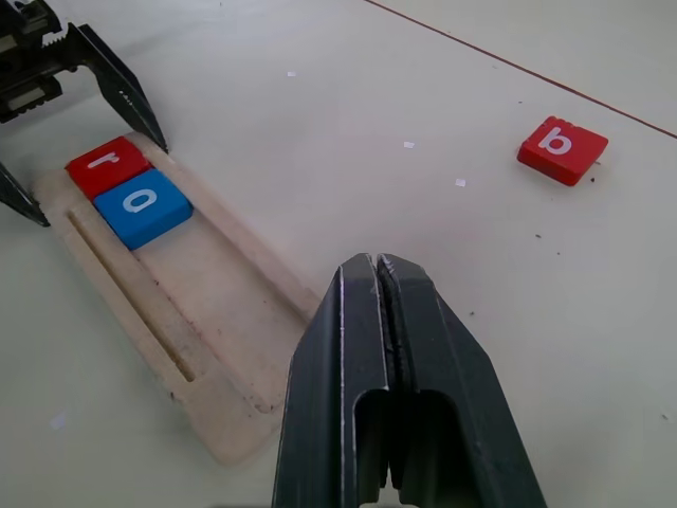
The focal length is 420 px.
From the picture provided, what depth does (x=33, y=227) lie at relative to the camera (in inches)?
7.59

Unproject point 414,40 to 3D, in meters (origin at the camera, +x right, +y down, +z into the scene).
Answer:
(0.052, -0.137, 0.267)

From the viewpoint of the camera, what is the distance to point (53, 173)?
0.676 feet

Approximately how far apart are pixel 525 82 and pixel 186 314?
8.68 inches

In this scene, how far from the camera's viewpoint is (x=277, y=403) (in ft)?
0.45

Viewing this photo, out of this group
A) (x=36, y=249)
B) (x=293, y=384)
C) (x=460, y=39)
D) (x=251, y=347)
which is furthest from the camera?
(x=460, y=39)

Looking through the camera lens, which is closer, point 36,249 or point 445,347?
point 445,347

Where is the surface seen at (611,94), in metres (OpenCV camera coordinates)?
(0.152, -0.087, 0.226)

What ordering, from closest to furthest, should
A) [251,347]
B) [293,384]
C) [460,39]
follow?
1. [293,384]
2. [251,347]
3. [460,39]

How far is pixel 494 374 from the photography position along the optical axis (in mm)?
65

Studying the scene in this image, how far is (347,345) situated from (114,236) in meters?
0.15

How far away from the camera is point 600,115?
0.22 meters

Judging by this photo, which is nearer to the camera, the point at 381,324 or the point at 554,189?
the point at 381,324

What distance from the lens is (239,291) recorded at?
0.532 ft

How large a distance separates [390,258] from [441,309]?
0.02 meters

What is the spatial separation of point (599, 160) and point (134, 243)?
0.711 feet

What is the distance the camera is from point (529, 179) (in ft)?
0.64

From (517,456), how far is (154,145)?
215 millimetres

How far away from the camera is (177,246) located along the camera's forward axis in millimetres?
176

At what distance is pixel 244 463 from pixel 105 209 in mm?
124

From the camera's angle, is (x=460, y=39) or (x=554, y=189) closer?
(x=554, y=189)

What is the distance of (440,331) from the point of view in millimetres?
68

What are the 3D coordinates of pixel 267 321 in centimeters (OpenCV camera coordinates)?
(-2.5, 2.5, 15.4)
